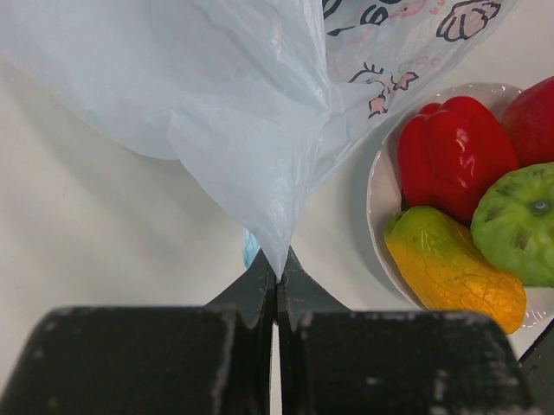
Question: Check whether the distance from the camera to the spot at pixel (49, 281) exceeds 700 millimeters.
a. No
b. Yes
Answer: a.

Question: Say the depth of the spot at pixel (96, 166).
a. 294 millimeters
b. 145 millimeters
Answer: a.

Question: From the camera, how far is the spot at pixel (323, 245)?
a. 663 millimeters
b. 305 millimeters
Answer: b.

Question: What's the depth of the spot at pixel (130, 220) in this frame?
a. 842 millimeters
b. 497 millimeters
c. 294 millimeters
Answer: c.

